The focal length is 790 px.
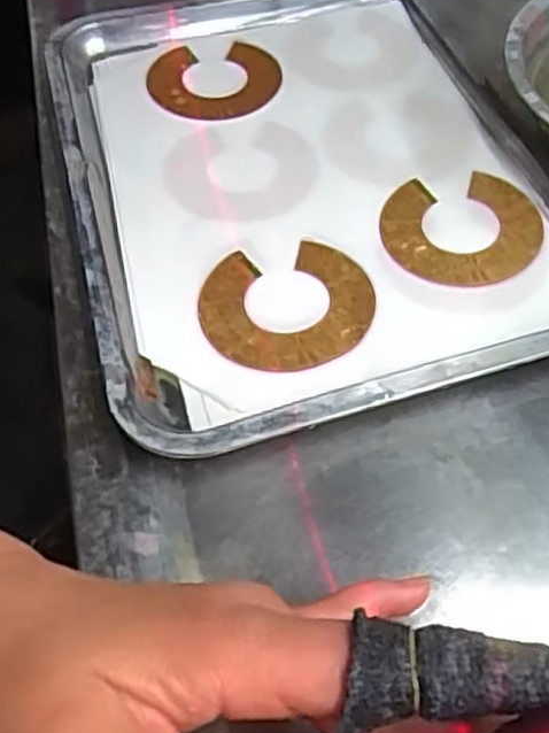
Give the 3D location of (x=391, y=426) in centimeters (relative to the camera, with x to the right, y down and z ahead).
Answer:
(5.2, 2.7, 35.2)

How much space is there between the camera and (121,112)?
491mm

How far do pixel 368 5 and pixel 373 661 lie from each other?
479mm

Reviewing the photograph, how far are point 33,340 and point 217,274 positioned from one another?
1.846ft

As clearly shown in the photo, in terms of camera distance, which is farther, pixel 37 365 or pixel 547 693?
pixel 37 365

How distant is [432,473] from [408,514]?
0.02 m

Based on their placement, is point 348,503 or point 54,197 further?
point 54,197

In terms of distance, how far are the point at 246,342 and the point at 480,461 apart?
0.12 m

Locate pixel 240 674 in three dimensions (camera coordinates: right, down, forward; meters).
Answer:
(-0.008, 0.073, 0.198)

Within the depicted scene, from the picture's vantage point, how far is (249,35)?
536mm

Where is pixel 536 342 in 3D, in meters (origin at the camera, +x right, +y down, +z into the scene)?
(0.120, -0.011, 0.350)

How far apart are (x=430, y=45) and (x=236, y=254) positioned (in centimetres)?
22.6

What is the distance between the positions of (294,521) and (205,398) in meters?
0.07

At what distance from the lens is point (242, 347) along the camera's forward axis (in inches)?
14.53

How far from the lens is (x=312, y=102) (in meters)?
0.48

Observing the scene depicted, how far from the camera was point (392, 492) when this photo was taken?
1.096 ft

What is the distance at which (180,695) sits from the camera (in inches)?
7.87

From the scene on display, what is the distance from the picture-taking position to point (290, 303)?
382 millimetres

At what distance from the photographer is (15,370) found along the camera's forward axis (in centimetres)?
91.9

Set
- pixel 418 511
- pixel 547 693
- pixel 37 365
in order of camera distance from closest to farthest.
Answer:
pixel 547 693, pixel 418 511, pixel 37 365

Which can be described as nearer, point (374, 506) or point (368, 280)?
point (374, 506)

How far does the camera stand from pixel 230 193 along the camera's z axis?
17.31 inches

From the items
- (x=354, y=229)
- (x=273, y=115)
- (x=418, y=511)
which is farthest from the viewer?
(x=273, y=115)
